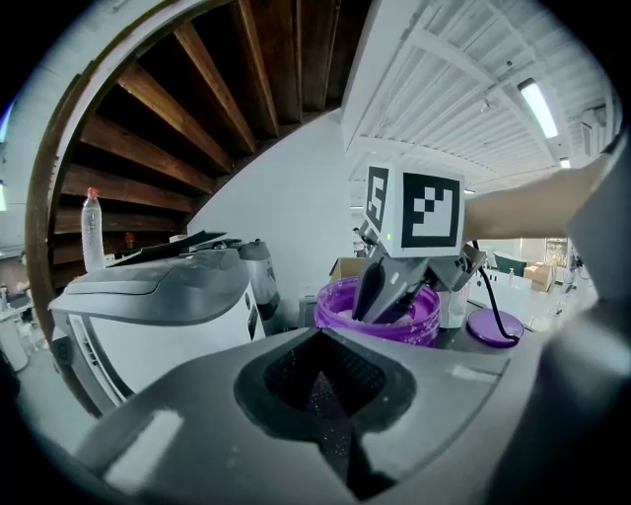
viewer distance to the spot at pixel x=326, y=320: 0.160 m.
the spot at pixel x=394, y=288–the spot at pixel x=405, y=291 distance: 0.011 m.
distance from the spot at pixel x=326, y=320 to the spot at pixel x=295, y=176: 1.397 m.
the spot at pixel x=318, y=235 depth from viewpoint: 1.401 m.
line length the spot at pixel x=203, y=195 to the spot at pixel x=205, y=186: 0.144 m.
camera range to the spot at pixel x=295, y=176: 1.289 m.
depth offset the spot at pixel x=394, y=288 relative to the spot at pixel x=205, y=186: -0.947 m.
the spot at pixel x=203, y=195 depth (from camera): 1.172 m.
